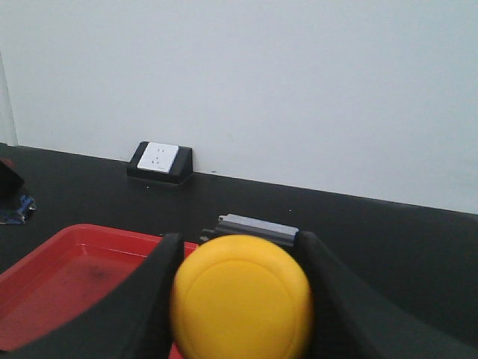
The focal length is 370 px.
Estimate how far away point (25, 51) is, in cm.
100.2
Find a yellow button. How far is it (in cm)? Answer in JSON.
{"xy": [241, 304], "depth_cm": 9.4}
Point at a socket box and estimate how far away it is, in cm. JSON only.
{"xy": [158, 157], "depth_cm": 94.7}
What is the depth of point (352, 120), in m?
0.84
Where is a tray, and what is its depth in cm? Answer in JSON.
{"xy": [68, 235], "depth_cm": 64.5}
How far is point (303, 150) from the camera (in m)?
0.90
